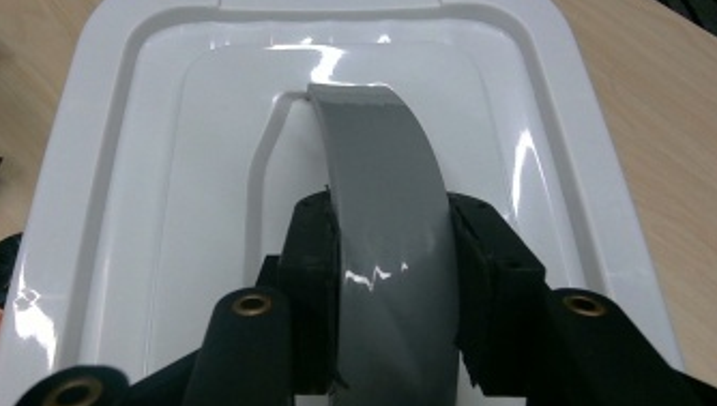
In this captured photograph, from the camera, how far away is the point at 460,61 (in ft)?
0.72

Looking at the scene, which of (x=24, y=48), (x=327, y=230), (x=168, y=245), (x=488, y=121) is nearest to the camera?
(x=327, y=230)

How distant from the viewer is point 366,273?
0.276 ft

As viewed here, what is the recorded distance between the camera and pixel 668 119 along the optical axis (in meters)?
0.32

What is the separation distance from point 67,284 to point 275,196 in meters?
0.08

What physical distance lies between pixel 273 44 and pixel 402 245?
0.525 ft

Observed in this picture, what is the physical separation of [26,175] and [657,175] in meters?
0.39

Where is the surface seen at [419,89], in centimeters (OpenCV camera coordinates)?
(2.8, -5.2, 21.3)

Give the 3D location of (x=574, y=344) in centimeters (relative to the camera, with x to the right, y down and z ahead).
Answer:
(2.9, 1.9, 6.4)

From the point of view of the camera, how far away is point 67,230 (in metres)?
0.17

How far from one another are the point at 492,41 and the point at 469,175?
7.3cm

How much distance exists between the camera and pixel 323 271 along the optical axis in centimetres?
7.6

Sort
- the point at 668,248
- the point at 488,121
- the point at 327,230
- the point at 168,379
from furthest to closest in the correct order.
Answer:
the point at 668,248, the point at 488,121, the point at 327,230, the point at 168,379

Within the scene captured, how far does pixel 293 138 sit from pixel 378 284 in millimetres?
129

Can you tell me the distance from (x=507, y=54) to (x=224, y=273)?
162 millimetres

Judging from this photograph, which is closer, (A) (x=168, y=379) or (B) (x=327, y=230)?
(A) (x=168, y=379)

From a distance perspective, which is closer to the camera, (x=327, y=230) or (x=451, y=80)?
(x=327, y=230)

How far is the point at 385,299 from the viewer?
0.275 feet

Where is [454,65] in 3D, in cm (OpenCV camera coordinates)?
(4.5, -6.4, 21.9)

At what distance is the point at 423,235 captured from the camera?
0.296 ft

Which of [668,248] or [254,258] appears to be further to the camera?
[668,248]

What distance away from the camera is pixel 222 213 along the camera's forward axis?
0.19 meters

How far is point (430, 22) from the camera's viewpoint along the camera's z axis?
225 mm
